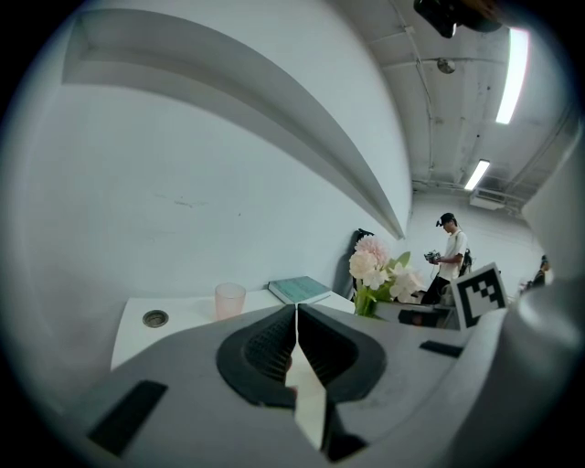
distance from camera to the flowers located at (377, 270): 18.2cm.
the spot at (292, 132) range from camera: 52.1cm.
dist the flowers located at (377, 270) to the spot at (229, 124): 55.4cm.
farther from camera (the spot at (292, 141) vs the spot at (315, 192)): The spot at (315, 192).
the spot at (229, 124) depth from viewpoint: 35.3cm.
the spot at (386, 191) camera depth: 106.8cm.
